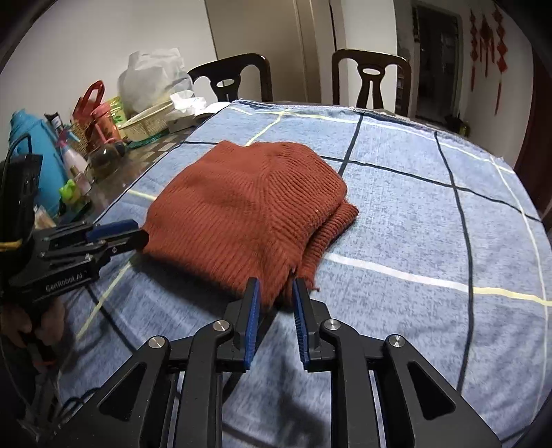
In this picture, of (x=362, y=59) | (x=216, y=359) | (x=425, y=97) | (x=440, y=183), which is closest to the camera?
(x=216, y=359)

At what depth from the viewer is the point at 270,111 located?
0.43 meters

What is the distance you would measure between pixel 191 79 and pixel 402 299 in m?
1.04

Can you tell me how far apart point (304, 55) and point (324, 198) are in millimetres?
1037

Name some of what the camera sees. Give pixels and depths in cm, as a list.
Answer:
- sweater (248, 207): 17.4 cm

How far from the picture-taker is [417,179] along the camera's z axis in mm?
226

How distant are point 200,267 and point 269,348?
0.07 metres

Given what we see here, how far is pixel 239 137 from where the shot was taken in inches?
14.17

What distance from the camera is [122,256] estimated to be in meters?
0.21

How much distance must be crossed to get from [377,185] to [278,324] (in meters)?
0.19

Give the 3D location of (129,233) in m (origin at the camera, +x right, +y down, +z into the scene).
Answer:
(-0.128, 0.001, 0.158)

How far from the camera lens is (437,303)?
0.13 metres

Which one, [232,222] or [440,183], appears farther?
[440,183]

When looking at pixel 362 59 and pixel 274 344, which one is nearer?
pixel 274 344

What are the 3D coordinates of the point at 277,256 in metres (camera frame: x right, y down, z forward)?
(0.002, 0.015, 0.134)

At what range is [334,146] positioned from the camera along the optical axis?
11.68 inches

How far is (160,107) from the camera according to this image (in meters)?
0.59

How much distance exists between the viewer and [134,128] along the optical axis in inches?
19.00
